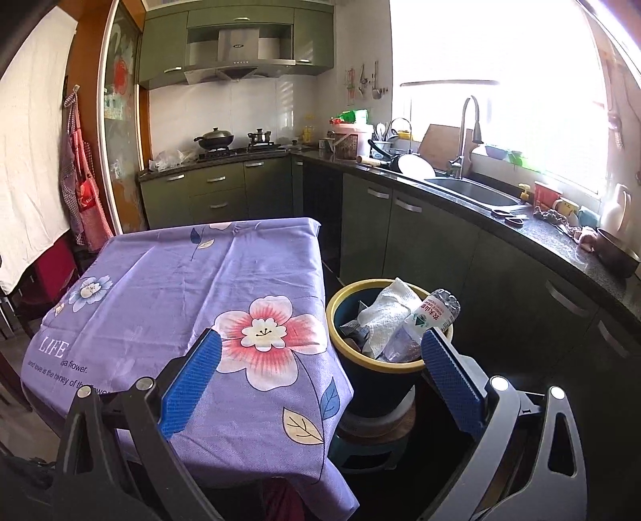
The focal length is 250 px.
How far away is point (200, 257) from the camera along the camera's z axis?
513mm

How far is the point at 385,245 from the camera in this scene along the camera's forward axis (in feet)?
3.338

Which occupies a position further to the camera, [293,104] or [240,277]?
[293,104]

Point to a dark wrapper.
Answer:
(353,327)

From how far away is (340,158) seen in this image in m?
1.321

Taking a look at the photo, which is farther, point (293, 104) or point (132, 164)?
point (293, 104)

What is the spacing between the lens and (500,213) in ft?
1.767

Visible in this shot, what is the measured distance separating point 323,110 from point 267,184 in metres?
1.016

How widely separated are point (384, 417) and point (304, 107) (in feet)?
8.589

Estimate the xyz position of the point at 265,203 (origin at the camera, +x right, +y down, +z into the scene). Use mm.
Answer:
(-441, -518, 2011)

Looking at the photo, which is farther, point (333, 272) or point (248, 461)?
point (333, 272)

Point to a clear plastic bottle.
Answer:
[435,311]

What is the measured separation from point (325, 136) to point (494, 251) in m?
2.097

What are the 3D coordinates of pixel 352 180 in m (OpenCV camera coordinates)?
(0.165, -0.406, 1.143)

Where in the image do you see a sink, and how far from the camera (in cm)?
(473, 192), 91.5 cm

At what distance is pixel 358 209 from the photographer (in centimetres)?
116.1

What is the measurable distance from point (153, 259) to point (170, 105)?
6.916 ft

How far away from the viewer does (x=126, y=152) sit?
48.94 inches

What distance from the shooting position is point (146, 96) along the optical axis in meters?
1.463

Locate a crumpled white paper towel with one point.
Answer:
(387, 311)

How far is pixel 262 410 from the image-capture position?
0.742 ft
